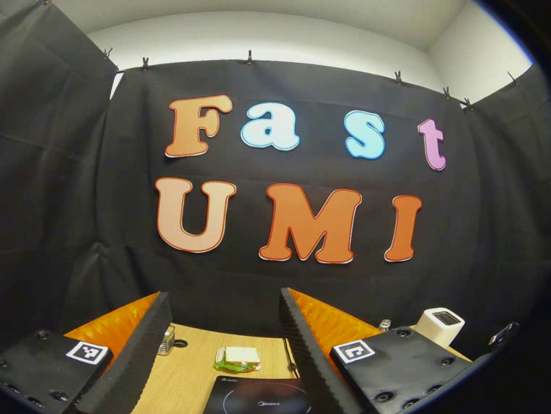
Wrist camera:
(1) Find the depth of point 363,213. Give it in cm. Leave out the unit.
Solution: 83.2
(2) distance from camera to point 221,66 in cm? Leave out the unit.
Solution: 90.8
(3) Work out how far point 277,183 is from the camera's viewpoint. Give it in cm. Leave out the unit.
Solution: 82.3
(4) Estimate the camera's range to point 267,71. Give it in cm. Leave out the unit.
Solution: 90.2
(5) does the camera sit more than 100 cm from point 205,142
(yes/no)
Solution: no
